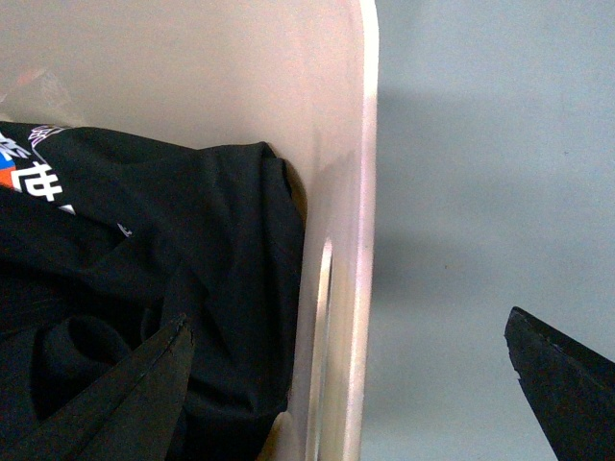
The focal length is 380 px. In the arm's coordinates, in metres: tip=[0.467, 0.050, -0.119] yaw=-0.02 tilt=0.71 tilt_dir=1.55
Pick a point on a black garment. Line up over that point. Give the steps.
Black garment: at (178, 230)
Where the gripper would land: (337, 321)
Offset right in the image ≈ -0.080 m
Offset up in the image ≈ 0.044 m
Image right, in the arm's axes = (cos(yaw), sin(yaw)) = (cos(-0.02), sin(-0.02)) = (1.000, -0.020)
Image up, in the arm's axes = (-sin(yaw), cos(yaw)) = (0.020, 1.000)
Move = offset right × image right + offset up × image up = -0.080 × (1.000, -0.020) + 0.044 × (0.020, 1.000) = (-0.079, 0.046) m
Target = tip + move = (0.467, 0.050) + (-0.079, 0.046) = (0.388, 0.096) m
Distance to move = √((-0.079)² + 0.046²) = 0.091 m
Already lined up (within 0.02 m)? 0.091 ≥ 0.02, so no
